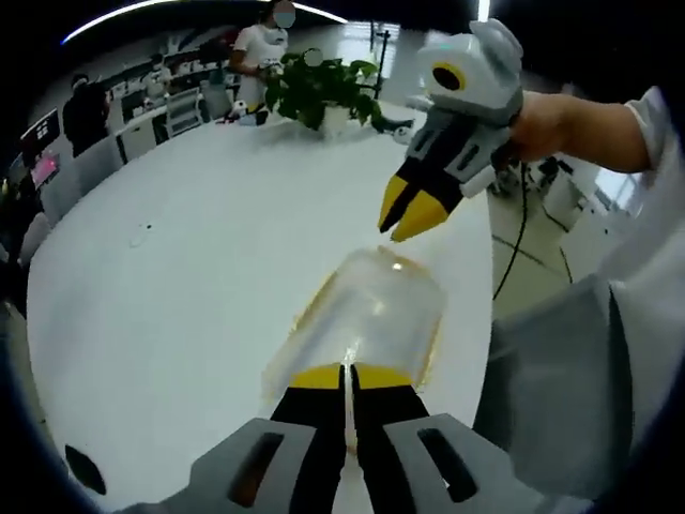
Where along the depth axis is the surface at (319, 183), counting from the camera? 17.5 in
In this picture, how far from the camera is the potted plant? 19.3 in
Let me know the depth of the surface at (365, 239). 13.7 in
